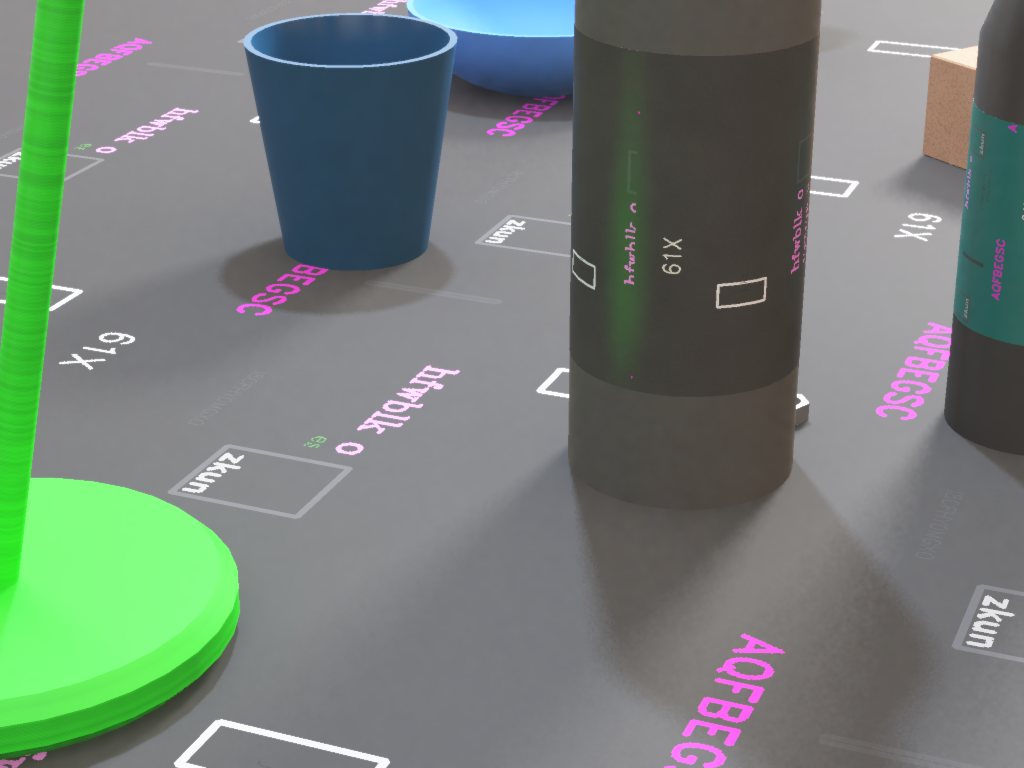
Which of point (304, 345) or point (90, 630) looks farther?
point (304, 345)

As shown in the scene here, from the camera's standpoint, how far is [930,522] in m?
0.678

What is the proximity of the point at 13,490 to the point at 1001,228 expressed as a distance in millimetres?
329

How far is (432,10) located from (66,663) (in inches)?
26.16

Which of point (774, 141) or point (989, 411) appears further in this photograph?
point (989, 411)

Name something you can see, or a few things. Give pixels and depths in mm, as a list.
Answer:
- cup [352,132]: 850 mm

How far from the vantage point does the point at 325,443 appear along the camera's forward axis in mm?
731

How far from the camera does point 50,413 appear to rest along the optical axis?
2.469ft

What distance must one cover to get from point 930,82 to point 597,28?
0.415m

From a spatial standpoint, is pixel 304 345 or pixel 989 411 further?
pixel 304 345

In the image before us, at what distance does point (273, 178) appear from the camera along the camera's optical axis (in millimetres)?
884

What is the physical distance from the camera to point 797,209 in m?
0.662

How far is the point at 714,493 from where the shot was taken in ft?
2.245

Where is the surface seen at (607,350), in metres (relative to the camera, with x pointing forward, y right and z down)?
(0.675, 0.030, -0.011)

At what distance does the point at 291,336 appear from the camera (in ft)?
2.684

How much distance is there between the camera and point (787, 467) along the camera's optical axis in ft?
2.310

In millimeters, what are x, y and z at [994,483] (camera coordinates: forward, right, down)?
(704, 160, 33)

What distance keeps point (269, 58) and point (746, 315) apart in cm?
27.4
